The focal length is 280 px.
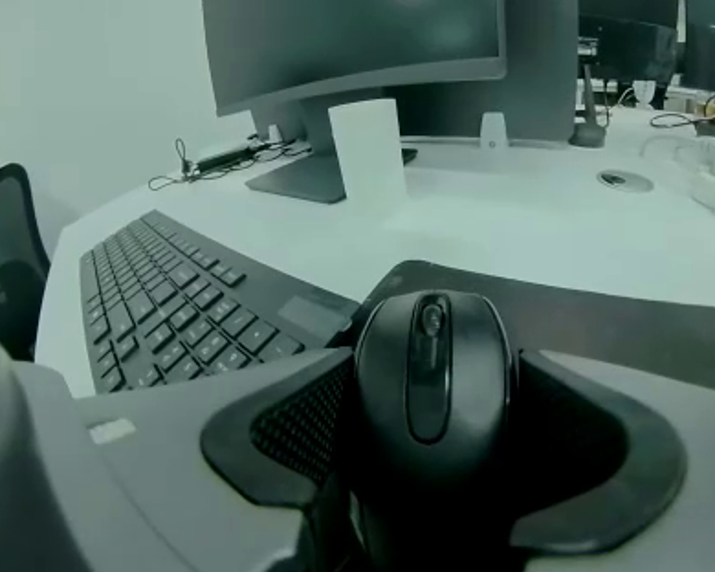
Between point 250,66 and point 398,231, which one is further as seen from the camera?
point 250,66

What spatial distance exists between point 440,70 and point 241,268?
22.0cm

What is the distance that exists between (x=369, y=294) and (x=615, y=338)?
0.140 metres

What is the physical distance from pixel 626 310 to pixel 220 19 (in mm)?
633

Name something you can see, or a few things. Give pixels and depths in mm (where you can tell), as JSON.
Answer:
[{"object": "long black keyboard", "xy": [175, 296]}, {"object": "rounded black plastic mouse", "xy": [433, 367], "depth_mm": 101}]

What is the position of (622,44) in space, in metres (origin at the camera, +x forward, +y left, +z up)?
(0.251, -0.522, 0.477)

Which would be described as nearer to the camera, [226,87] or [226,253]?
[226,253]

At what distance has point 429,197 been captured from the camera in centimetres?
26.5

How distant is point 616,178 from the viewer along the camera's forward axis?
203 millimetres

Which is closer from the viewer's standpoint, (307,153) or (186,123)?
(307,153)

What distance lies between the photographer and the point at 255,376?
0.090 m

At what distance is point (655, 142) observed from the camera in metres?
0.250

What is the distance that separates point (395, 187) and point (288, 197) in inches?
6.46

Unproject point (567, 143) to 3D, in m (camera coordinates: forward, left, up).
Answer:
(0.309, -0.322, 0.213)

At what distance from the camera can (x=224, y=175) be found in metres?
0.540

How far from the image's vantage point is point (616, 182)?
19.8 cm

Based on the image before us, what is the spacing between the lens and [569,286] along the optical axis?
13.5 cm

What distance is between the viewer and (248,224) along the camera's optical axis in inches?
12.19
